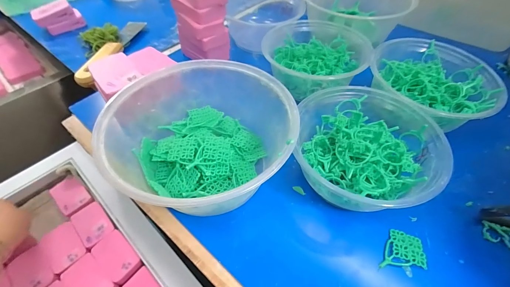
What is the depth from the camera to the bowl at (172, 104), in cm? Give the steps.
Edge pixels: (92, 137), (298, 137)
Actual span parallel to the image plane ≈ 20.4 cm
Apparent span = 298 - 92 = 206 px
Focal length ≈ 250 px
Depth = focal length × actual span / apparent span = 250 × 20.4 / 206 = 24.8 cm
